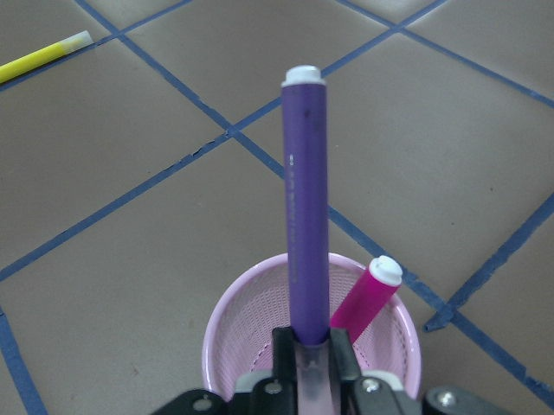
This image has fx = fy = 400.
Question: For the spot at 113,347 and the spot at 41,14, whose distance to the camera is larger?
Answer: The spot at 41,14.

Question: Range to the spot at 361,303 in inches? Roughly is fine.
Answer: Roughly 7 inches.

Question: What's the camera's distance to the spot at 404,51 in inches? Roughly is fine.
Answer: Roughly 17 inches.

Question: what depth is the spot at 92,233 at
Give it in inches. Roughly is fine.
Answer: Roughly 13 inches.

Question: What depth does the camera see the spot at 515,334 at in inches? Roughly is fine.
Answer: Roughly 10 inches.

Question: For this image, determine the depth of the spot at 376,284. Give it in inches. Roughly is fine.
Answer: Roughly 6 inches.

